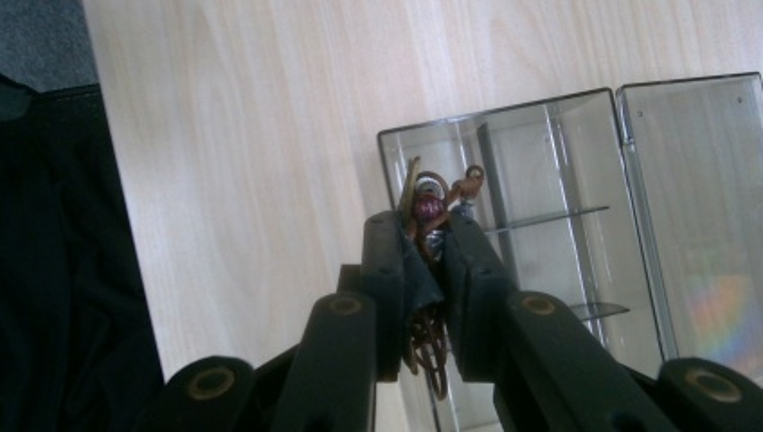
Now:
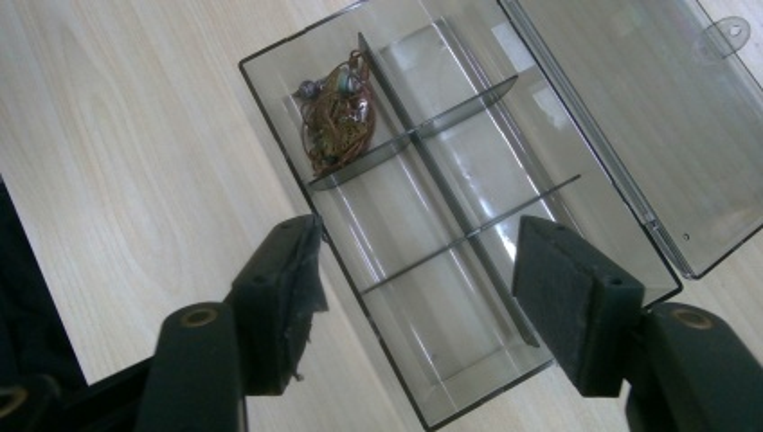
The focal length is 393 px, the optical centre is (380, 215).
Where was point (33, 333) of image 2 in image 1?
[87, 262]
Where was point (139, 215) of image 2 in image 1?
[233, 217]
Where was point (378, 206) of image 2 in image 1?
hidden
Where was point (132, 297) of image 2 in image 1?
[212, 289]
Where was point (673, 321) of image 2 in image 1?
on the gripper
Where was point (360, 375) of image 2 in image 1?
[391, 407]
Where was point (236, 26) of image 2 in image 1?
[366, 62]
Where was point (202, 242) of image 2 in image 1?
[285, 258]
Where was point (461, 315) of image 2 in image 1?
hidden
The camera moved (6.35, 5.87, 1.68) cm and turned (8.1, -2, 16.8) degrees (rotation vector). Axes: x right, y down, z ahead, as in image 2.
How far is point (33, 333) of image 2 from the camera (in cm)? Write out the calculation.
Same point in image 1: (87, 262)
Lens distortion: small
Without the rotation = (87, 262) rotated by (-8.1, 2, -16.8) degrees = (130, 400)
Disparity in x = 130 - 33 = 97 px
Pixels from centre = 130 - 380 = -250 px
Depth = (focal length · move right - pixels from centre · move ahead) / disparity = (393 · 6.35 - (-250) · 1.68) / 97 = (2495.55 - (-420)) / 97 = 2915.55 / 97 = 30.1 cm
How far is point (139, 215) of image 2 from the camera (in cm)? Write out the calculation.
Same point in image 1: (233, 217)
Lens distortion: small
Without the rotation = (233, 217) rotated by (-8.1, 2, -16.8) degrees = (261, 313)
Disparity in x = 261 - 139 = 122 px
Pixels from centre = 261 - 380 = -119 px
Depth = (focal length · move right - pixels from centre · move ahead) / disparity = (393 · 6.35 - (-119) · 1.68) / 122 = (2495.55 - (-199.92)) / 122 = 2695.47 / 122 = 22.1 cm
